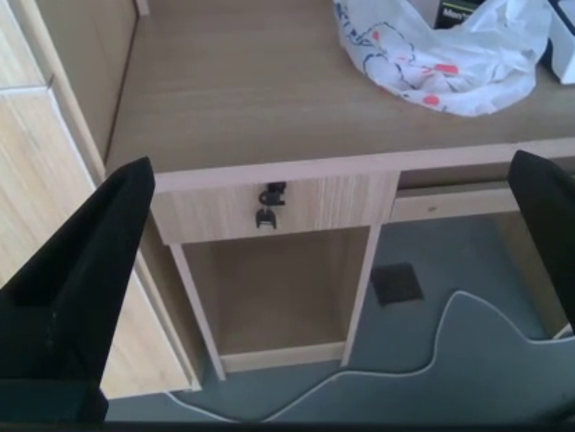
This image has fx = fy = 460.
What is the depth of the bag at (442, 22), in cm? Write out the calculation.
True size ≈ 23.7 cm
Edge pixels: (337, 22), (549, 22)
Size in pixels = 549 - 337 = 212 px
Distance from the camera = focal length · true size / size in pixels = 460 · 23.7 / 212 = 51.4 cm
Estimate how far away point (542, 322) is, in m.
1.105
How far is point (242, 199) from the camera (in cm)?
52.5
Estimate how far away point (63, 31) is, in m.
0.393
